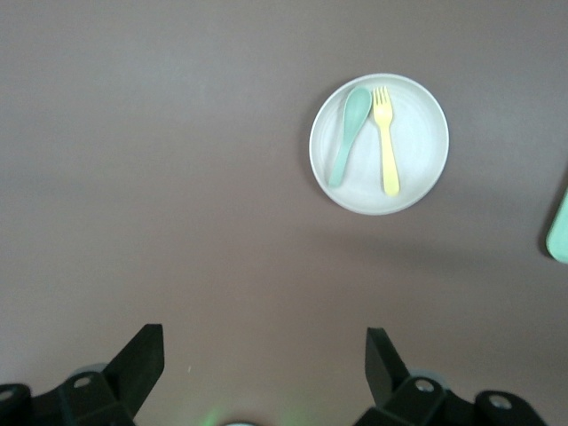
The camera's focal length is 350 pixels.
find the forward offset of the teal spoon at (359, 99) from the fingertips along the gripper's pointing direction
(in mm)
Roughly 345 millimeters.

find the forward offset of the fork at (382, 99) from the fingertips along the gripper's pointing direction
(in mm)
Roughly 348 millimeters.

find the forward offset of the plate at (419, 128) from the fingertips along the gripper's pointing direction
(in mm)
Roughly 360 millimeters.

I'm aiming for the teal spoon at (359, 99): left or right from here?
Going by the photo, right.

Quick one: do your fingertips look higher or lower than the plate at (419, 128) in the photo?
In the photo, the fingertips appear lower than the plate at (419, 128).

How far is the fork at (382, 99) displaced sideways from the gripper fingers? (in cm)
My estimate is 14.7 centimeters right.

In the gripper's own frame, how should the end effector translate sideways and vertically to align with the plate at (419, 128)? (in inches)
Move the gripper 8.1 inches right and 6.4 inches up.

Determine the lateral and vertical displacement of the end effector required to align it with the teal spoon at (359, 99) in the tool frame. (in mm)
Go 114 millimeters right and 200 millimeters up.

